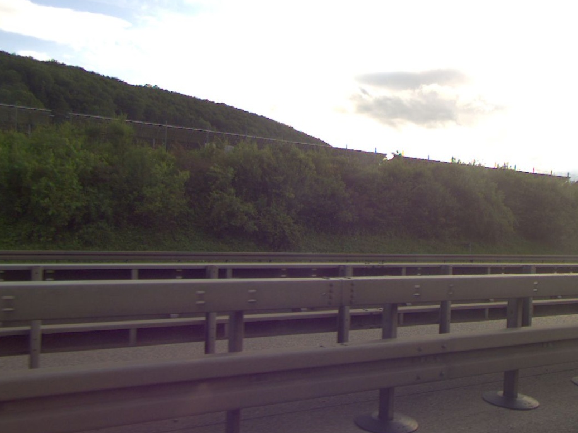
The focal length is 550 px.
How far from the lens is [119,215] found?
25846 millimetres

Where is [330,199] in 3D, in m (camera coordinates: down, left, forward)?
(-0.91, -2.35, 31.01)

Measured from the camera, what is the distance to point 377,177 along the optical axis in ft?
106

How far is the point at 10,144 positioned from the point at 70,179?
6581 millimetres

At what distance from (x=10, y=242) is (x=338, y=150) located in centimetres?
2418

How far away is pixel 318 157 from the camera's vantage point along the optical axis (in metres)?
34.3

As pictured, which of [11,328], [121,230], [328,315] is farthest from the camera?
[121,230]

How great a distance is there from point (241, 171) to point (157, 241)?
596 centimetres

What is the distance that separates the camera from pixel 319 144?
3990 cm

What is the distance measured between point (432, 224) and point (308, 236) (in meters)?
9.14

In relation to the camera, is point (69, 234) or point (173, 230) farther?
point (173, 230)

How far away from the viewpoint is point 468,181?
35838 millimetres

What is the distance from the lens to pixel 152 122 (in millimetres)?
34351

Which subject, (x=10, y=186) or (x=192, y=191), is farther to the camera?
(x=192, y=191)

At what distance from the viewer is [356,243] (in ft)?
99.0

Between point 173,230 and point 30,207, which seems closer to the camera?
point 30,207

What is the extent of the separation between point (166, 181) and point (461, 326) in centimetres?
2269

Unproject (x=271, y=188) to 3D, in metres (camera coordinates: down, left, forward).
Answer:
(-1.46, 0.89, 29.81)

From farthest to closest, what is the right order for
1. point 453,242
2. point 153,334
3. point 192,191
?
point 453,242 > point 192,191 > point 153,334

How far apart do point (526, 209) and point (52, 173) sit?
3061 cm

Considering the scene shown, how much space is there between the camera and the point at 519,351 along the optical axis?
4.27 meters

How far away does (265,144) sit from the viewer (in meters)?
38.4

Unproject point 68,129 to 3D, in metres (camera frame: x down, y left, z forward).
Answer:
(-4.12, 10.87, 28.55)
